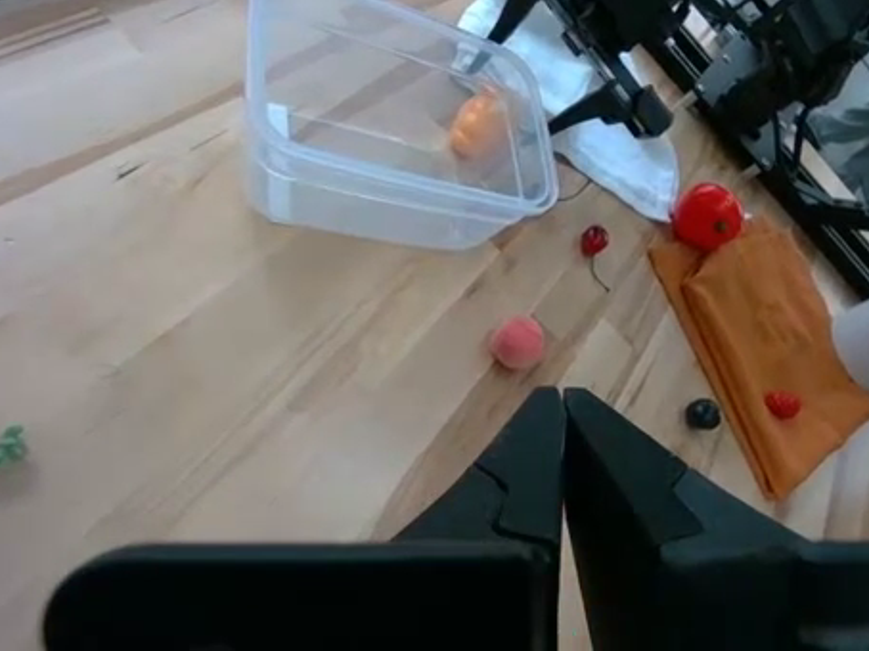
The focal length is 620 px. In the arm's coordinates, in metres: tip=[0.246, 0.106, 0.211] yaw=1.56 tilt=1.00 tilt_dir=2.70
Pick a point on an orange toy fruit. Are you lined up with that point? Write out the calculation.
Orange toy fruit: pixel (479, 125)
Spot straight below the gripper: (263, 568)
Gap right in the image ≈ 0.076 m
Gap up in the image ≈ 0.278 m
Image right, in the arm's axes = (cos(yaw), sin(yaw)) = (cos(1.56), sin(1.56)) = (0.011, 1.000)
Image up, in the arm's axes = (-sin(yaw), cos(yaw)) = (-1.000, 0.011)
Move = gap right × image right + gap up × image up = 0.076 × (0.011, 1.000) + 0.278 × (-1.000, 0.011) = (-0.277, 0.079) m
New position = tip + move = (0.246, 0.106) + (-0.277, 0.079) = (-0.031, 0.185) m
Distance to move = √((-0.277)² + 0.079²) = 0.288 m
Lined up (within 0.02 m)? 0.288 ≥ 0.02, so no
